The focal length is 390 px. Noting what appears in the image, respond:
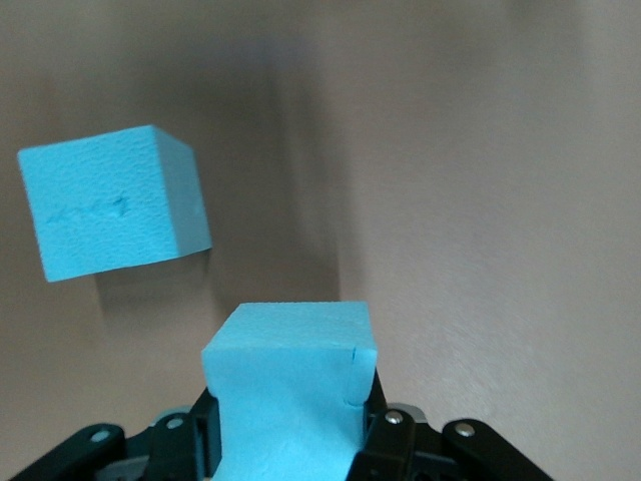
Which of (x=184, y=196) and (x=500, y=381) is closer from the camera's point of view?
(x=184, y=196)

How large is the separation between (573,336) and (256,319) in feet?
0.600

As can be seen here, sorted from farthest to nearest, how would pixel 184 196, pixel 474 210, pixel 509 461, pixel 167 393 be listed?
1. pixel 167 393
2. pixel 474 210
3. pixel 184 196
4. pixel 509 461

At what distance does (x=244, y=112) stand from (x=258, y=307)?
122 mm

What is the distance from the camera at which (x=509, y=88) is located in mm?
211

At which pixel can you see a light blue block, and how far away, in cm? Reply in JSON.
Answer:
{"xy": [290, 382], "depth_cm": 12.1}

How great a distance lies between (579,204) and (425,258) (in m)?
0.089

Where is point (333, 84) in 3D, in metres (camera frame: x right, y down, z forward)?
(0.006, -0.089, 0.219)

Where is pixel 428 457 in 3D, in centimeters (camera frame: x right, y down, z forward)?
(2.8, 5.8, 10.4)

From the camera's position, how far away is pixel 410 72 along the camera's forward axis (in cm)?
21.5

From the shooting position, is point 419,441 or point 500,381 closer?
point 419,441

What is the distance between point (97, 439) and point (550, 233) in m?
0.225

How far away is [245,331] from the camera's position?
133mm

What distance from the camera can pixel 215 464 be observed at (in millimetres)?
124

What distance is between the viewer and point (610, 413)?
218 millimetres

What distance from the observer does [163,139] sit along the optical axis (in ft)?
0.589

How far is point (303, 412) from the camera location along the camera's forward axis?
12.2cm

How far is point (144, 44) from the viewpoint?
225 mm
